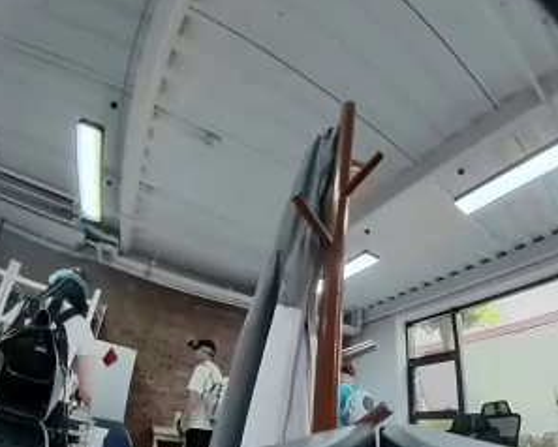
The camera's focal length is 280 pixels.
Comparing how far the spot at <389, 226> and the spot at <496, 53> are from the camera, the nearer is the spot at <496, 53>.
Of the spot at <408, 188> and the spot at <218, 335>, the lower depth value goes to the spot at <408, 188>.
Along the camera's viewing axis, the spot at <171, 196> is 3.14 m out.
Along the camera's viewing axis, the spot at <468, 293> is 3.23 m out.
